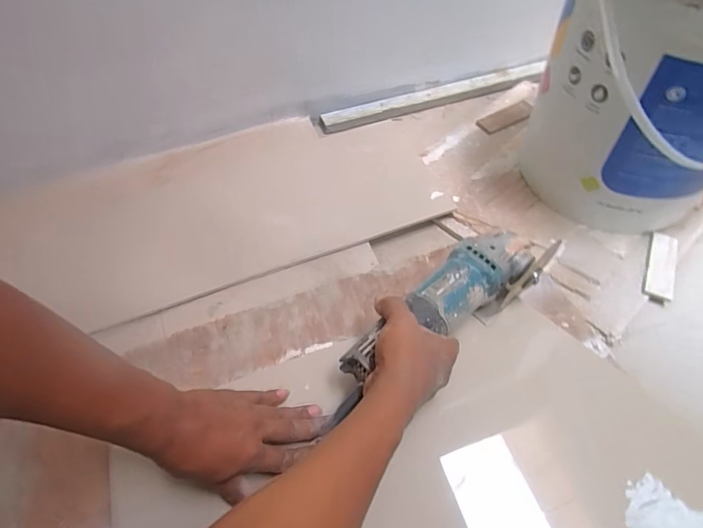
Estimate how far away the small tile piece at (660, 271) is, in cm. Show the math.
Edges: (665, 234), (656, 299)
Physical size: about 8.7 cm
Size in pixels = sqrt((665 - 656)^2 + (299 - 234)^2) = 66 px
Focal length: about 450 px
Distance = focal length * physical size / size in pixels = 450 * 8.7 / 66 = 59.3 cm
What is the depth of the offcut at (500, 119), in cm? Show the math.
Edges: (480, 129), (532, 105)
Physical size: about 10.2 cm
Size in pixels = sqrt((532 - 480)^2 + (129 - 105)^2) = 57 px
Distance = focal length * physical size / size in pixels = 450 * 10.2 / 57 = 80.5 cm
